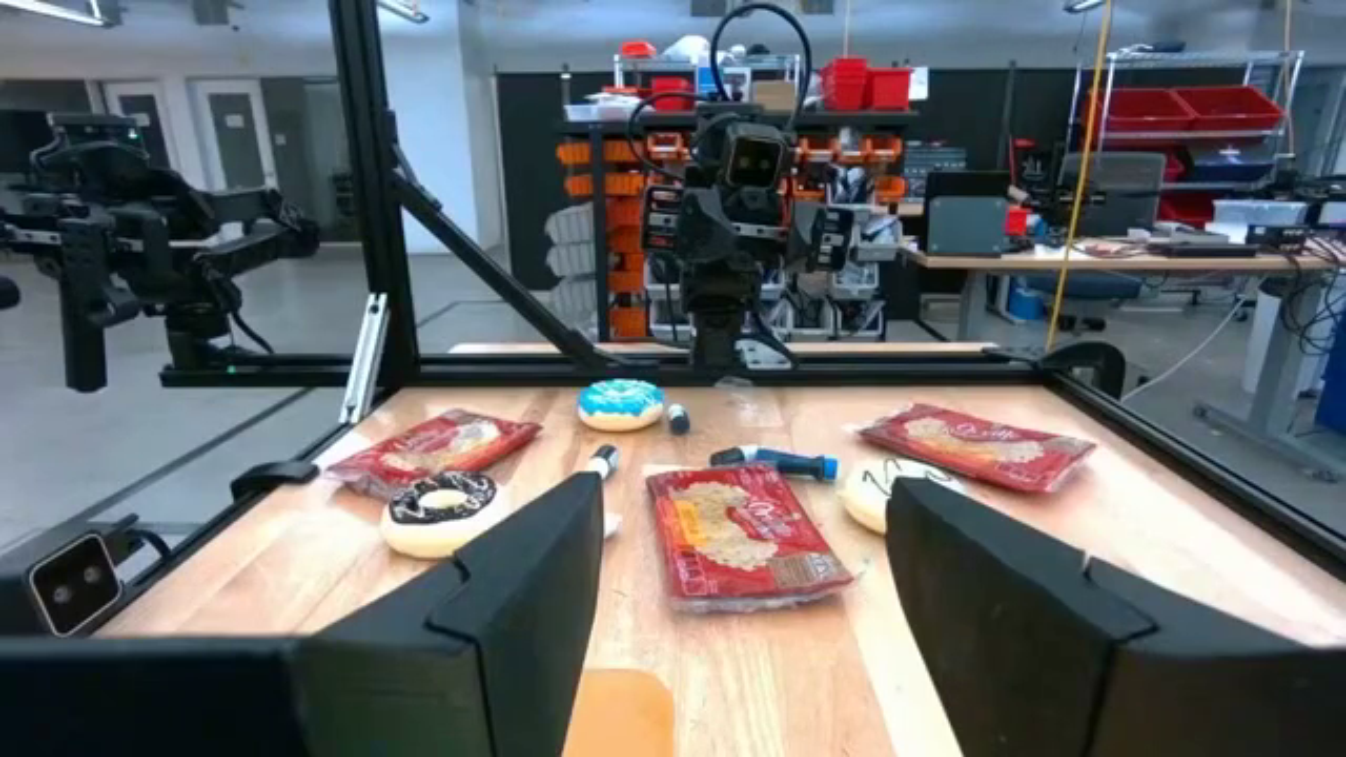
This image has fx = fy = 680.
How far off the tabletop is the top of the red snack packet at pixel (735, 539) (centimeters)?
1.8 cm

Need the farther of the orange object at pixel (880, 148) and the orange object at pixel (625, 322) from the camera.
the orange object at pixel (625, 322)

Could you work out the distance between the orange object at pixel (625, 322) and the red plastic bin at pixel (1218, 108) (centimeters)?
390.3 cm

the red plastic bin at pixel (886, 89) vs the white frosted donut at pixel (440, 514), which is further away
the red plastic bin

